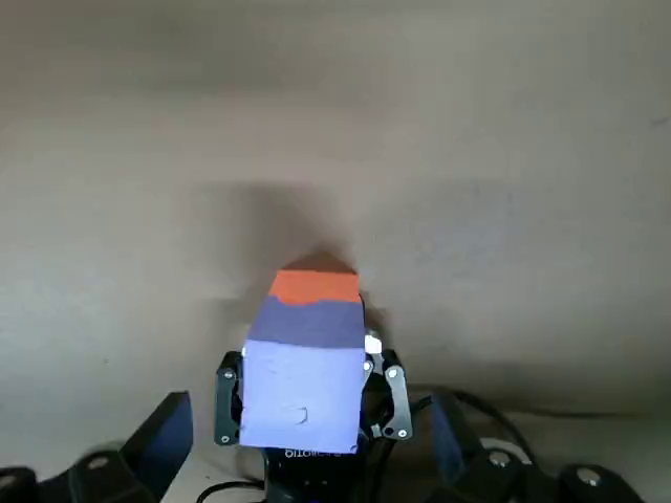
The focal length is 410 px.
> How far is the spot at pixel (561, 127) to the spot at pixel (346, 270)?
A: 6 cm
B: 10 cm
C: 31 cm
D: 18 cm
D
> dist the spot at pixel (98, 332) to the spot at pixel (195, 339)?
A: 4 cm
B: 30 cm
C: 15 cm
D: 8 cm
D
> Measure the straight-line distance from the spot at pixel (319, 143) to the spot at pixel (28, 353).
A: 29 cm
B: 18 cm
A
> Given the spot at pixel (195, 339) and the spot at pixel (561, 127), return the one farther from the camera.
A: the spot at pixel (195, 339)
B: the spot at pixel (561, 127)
A
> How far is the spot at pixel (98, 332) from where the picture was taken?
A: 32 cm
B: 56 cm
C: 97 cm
A
